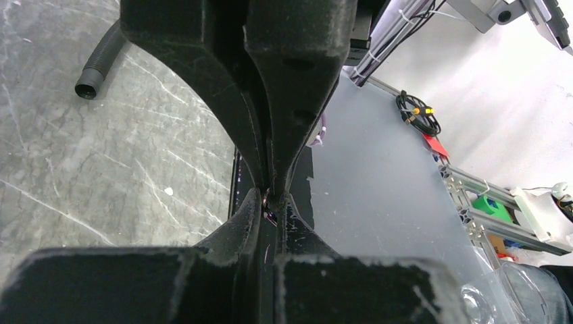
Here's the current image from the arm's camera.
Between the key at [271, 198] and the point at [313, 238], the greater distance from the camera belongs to the key at [271, 198].
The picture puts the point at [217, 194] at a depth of 36 cm.
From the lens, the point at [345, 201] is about 47 cm away.
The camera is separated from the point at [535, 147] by 131 cm.
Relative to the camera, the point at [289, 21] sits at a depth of 6 cm.
